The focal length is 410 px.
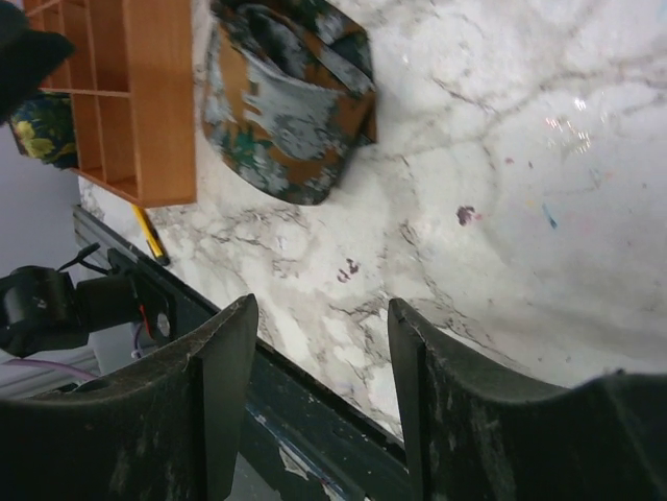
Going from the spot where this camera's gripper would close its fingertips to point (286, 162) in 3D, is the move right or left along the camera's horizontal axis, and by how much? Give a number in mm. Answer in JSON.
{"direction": "left", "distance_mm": 19}

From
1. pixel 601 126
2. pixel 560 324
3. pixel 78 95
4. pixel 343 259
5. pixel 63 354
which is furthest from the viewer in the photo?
pixel 63 354

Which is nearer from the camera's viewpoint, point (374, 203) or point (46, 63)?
point (374, 203)

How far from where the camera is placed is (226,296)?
36.0 centimetres

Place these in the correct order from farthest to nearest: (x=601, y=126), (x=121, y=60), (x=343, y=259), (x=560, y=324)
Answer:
1. (x=121, y=60)
2. (x=343, y=259)
3. (x=560, y=324)
4. (x=601, y=126)

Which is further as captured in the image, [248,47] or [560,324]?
[248,47]

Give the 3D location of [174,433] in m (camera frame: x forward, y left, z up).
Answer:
(0.077, 0.031, -0.034)

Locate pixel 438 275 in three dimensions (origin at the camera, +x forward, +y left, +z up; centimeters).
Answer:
(20.1, -5.0, -1.1)

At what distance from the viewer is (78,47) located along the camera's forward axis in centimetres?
40.2

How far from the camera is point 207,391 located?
9.6 cm

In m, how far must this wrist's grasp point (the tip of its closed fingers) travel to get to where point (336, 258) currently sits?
0.103

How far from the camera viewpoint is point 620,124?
13.8cm

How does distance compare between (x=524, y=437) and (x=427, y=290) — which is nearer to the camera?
(x=524, y=437)

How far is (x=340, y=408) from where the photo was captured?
0.278m

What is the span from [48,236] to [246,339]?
0.712 metres

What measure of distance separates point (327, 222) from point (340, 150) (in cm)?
6.0

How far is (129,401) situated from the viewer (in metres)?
0.062

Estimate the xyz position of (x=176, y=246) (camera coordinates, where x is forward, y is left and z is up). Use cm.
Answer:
(41.6, 16.3, 0.7)

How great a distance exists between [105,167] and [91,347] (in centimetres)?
52.5

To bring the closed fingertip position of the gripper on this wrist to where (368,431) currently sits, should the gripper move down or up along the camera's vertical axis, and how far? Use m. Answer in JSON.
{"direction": "down", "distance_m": 0.094}

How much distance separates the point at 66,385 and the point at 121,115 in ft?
1.879

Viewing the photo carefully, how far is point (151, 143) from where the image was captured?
324 millimetres

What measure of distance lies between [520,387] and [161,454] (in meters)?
0.064

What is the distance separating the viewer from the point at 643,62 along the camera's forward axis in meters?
0.131

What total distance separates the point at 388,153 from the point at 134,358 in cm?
51.0

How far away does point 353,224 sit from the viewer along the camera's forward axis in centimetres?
23.6

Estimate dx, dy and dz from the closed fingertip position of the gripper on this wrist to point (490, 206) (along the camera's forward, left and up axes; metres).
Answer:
(0.027, -0.072, 0.040)
